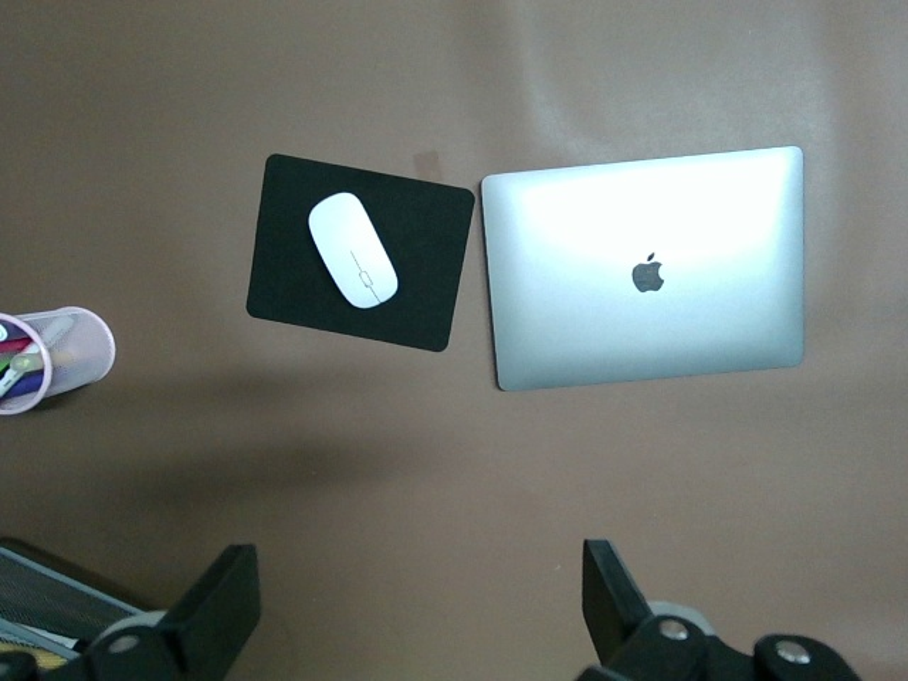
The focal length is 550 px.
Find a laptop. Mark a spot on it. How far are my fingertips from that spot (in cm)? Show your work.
Where the fingertips would meet: at (424, 554), depth: about 16.4 cm
Laptop: at (639, 270), depth: about 52.8 cm
Forward = object depth - fingertip depth = 52.8 - 16.4 = 36.4 cm
Right of the fingertips: about 18.4 cm
Down from the fingertips: about -13.6 cm
Distance = sqrt(forward^2 + right^2 + down^2) = sqrt(36.4^2 + 18.4^2 + (-13.6)^2) = 43.0 cm
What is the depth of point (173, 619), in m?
0.115
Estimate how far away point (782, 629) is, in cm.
58.7
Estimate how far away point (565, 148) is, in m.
0.519
